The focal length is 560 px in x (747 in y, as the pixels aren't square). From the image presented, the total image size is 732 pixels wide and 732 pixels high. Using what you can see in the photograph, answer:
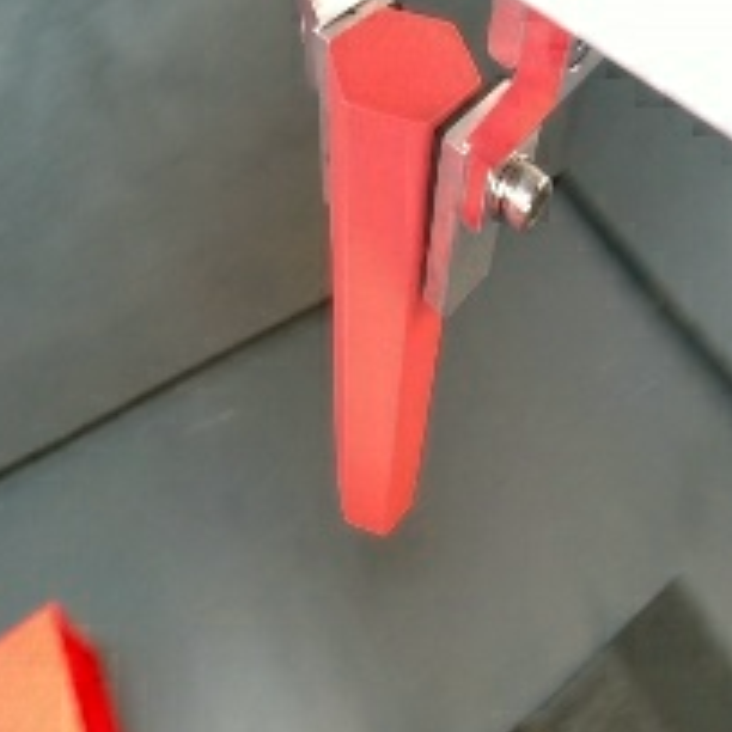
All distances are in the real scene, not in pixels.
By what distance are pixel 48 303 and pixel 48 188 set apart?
4.5 centimetres

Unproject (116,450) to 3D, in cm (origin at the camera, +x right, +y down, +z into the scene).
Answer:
(-13.9, 3.5, 31.5)

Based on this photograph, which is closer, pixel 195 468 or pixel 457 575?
pixel 457 575

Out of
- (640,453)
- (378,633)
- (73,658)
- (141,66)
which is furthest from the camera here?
(640,453)

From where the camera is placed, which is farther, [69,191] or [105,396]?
[105,396]

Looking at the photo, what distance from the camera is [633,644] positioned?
0.260 meters

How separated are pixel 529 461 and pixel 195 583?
7.27 inches

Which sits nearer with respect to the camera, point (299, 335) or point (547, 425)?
point (547, 425)

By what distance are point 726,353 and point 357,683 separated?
26.2cm

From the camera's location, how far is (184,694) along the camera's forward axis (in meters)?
0.261

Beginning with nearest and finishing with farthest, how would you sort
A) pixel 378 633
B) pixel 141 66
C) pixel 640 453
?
pixel 378 633 → pixel 141 66 → pixel 640 453

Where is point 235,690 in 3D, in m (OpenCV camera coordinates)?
(-0.060, 0.113, 0.262)

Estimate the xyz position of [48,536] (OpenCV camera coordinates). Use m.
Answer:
(-0.165, 0.066, 0.292)

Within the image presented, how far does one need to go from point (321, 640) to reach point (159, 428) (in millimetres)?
130

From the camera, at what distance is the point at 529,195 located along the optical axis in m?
0.111

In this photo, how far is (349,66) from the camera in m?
0.125

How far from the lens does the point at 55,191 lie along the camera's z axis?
0.291 m

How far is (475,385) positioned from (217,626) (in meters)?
0.174

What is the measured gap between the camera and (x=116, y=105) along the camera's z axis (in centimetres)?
29.6

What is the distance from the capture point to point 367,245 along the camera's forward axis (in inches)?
5.78

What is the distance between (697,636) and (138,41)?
34.8 centimetres

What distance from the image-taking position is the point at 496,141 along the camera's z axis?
11.5 centimetres

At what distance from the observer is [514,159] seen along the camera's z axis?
11.4 centimetres
